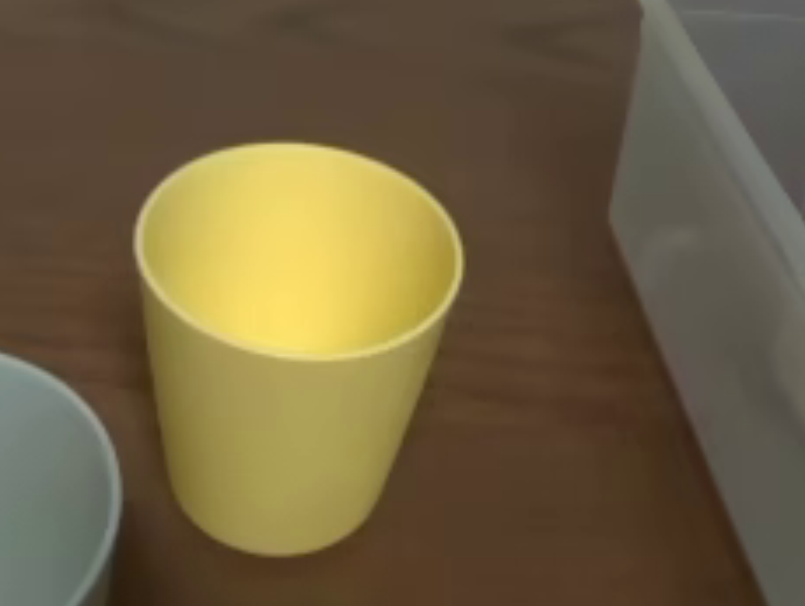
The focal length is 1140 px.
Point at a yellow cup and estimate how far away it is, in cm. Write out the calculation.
Location: (299, 250)
Edge pixels: (299, 145), (299, 551)
Span in the image = 551 - 145 = 406 px
Physical span ~ 10.3 cm
Distance = focal length * physical span / span in the image = 1140 * 10.3 / 406 = 28.9 cm
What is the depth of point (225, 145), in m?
0.439
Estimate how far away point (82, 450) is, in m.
0.211
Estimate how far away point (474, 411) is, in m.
0.342
